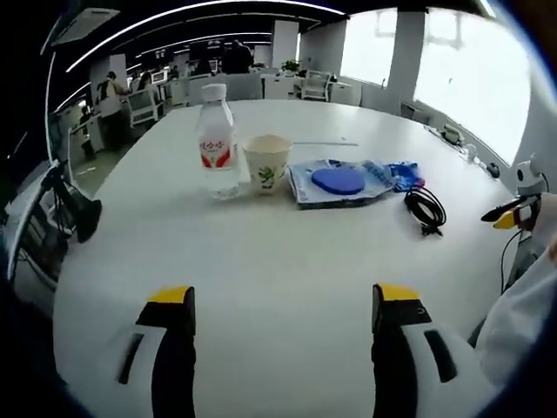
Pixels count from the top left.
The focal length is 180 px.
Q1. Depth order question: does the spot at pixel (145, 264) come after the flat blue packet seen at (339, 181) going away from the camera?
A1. no

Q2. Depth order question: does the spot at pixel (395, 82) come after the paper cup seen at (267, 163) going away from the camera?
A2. yes

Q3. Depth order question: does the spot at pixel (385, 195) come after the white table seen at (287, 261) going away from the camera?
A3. yes

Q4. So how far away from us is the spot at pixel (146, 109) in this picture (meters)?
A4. 1.780 meters

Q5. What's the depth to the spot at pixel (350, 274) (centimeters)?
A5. 20.6 centimeters

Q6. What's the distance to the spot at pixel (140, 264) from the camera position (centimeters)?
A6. 18.7 centimeters

